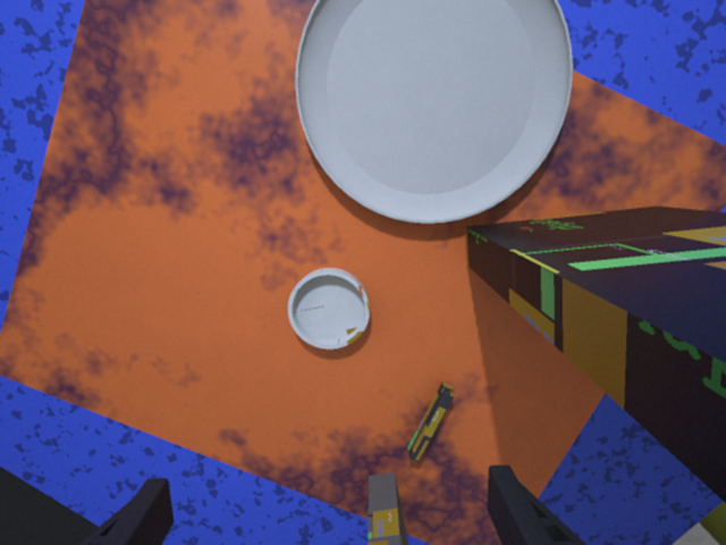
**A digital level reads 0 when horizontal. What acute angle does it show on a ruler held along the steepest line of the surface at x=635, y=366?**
90°

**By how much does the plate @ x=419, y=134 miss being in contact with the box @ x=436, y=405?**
4.3 inches

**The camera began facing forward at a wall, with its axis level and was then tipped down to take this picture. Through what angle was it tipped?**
77°

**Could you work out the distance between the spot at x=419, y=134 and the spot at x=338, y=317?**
4.8 inches

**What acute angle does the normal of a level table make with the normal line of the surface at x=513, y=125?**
0°

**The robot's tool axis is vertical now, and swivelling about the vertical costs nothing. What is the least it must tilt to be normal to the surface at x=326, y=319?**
0°

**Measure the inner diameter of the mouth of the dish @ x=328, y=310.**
1.8 inches

